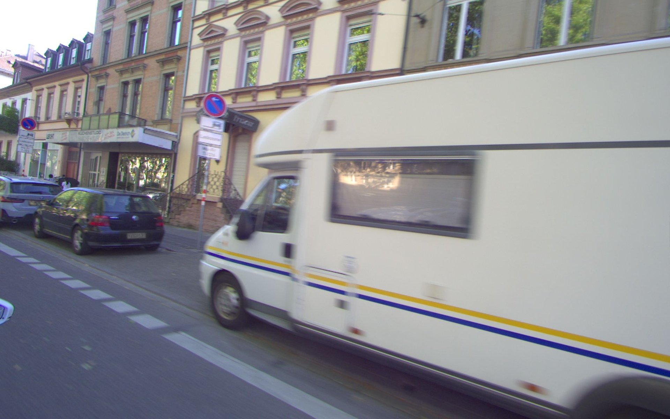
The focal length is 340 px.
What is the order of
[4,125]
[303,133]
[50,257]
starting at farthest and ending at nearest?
[4,125], [50,257], [303,133]

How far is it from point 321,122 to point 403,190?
1067 millimetres

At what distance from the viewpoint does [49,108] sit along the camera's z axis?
25.5m

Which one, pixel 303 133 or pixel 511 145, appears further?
pixel 303 133

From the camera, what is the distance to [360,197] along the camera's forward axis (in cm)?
312

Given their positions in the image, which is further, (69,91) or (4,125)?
(4,125)

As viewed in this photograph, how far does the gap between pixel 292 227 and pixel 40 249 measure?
7414 millimetres

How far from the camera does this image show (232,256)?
4.22 meters

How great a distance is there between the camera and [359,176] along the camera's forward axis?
3.14m

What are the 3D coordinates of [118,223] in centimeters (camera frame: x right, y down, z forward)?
(-466, 10, 737)

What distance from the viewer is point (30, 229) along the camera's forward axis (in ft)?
33.6

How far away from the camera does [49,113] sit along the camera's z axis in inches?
1005

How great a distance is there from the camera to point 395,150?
2.83 meters

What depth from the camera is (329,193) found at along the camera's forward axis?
3.27 meters

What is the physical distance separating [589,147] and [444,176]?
3.04 ft

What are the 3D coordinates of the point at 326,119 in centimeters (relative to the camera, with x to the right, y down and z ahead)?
(-10, -91, 328)

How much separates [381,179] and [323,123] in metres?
0.81

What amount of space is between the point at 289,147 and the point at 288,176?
378 millimetres

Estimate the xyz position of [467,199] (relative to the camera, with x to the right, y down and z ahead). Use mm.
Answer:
(989, -143, 2598)

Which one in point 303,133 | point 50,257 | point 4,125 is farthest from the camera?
point 4,125

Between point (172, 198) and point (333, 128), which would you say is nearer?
point (333, 128)

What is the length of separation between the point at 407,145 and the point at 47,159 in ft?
102

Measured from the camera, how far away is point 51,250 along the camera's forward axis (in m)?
7.70
